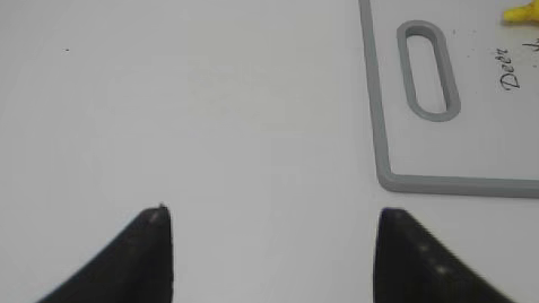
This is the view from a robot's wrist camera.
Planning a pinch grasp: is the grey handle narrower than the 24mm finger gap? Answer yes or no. no
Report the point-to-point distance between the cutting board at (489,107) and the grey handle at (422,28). about 96mm
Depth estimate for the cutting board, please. about 427mm
